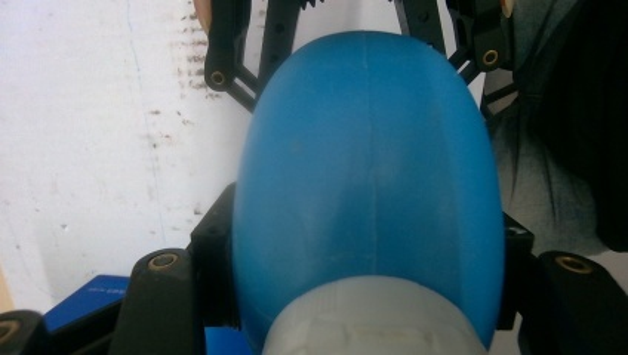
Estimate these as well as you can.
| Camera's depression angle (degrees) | 72 deg |
